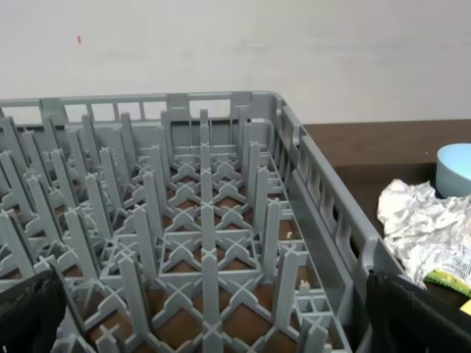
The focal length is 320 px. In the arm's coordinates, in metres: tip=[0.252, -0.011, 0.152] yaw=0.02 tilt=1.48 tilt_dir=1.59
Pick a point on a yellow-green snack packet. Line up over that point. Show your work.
Yellow-green snack packet: pixel (446, 282)
Spot straight below the gripper: below the image
Offset right in the image ~ 0.203 m
Offset up in the image ~ 0.124 m
Image right, in the arm's axes = (cos(yaw), sin(yaw)) = (cos(0.02), sin(0.02)) = (1.000, 0.020)
Image up, in the arm's axes = (-sin(yaw), cos(yaw)) = (-0.020, 1.000)
Move = offset right * image right + offset up * image up = 0.203 * (1.000, 0.020) + 0.124 * (-0.020, 1.000) = (0.201, 0.128) m
New position = tip + move = (0.252, -0.011) + (0.201, 0.128) = (0.453, 0.117) m
Length of the move = sqrt(0.201**2 + 0.128**2) = 0.238 m
Already lined up (within 0.02 m)? 0.238 >= 0.02, so no
